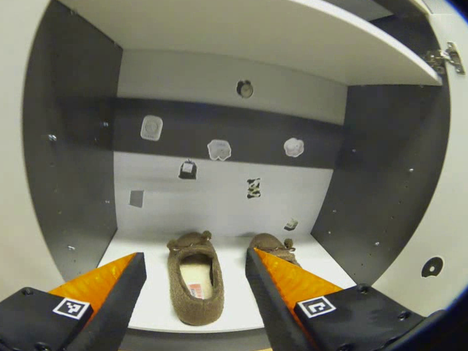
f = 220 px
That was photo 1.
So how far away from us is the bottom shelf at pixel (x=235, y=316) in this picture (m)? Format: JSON {"result_m": 0.266}
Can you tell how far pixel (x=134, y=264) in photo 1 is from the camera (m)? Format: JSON {"result_m": 0.117}
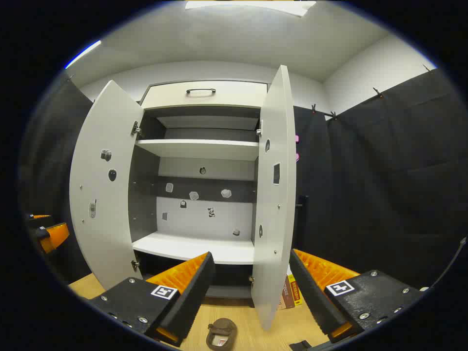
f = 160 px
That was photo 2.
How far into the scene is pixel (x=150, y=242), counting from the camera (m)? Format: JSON {"result_m": 0.546}
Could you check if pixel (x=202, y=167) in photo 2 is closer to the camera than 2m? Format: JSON {"result": true}
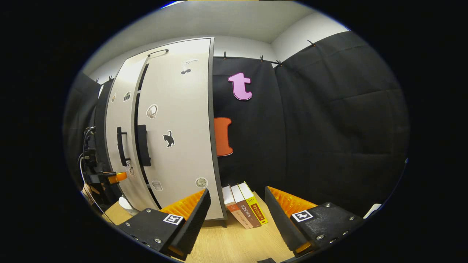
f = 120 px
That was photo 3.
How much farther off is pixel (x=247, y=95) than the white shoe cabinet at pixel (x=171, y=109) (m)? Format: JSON {"result_m": 0.610}
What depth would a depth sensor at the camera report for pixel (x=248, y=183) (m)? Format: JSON {"result_m": 0.929}
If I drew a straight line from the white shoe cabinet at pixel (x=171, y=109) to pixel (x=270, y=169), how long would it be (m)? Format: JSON {"result_m": 0.925}
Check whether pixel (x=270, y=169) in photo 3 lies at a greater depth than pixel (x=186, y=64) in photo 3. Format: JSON {"result": true}
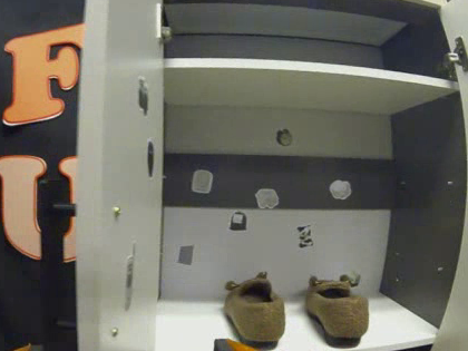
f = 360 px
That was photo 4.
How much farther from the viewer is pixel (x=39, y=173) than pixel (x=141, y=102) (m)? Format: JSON {"result_m": 0.509}
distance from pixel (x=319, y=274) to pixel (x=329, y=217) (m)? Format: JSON {"result_m": 0.150}
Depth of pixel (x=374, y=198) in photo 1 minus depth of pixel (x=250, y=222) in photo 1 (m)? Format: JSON {"result_m": -0.159}
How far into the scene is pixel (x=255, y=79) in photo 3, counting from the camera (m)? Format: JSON {"result_m": 1.031}
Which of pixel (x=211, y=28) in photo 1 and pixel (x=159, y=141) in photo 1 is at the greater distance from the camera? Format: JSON {"result": "pixel (x=159, y=141) in photo 1"}
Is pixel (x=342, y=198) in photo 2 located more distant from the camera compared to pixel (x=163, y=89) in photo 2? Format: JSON {"result": true}
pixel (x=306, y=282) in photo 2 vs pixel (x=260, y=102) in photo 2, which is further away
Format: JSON {"result": "pixel (x=260, y=102) in photo 2"}
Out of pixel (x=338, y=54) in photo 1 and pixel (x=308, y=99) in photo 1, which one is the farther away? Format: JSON {"result": "pixel (x=308, y=99) in photo 1"}
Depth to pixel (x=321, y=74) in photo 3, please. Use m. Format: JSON {"result_m": 0.632}
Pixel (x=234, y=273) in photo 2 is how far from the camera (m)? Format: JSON {"result_m": 0.624}
